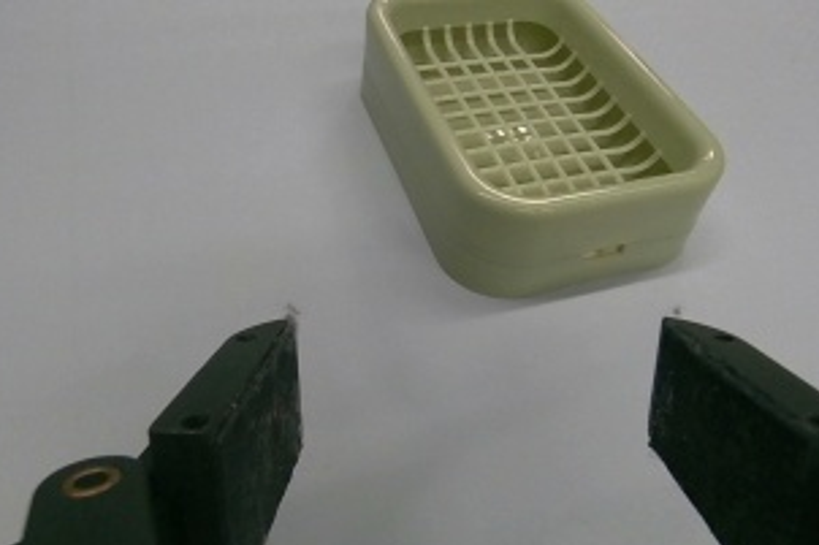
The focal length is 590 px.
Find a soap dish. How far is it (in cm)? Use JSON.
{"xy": [557, 158], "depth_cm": 18.9}
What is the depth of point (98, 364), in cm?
15.3
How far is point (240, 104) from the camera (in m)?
0.22
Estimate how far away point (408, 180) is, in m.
0.19
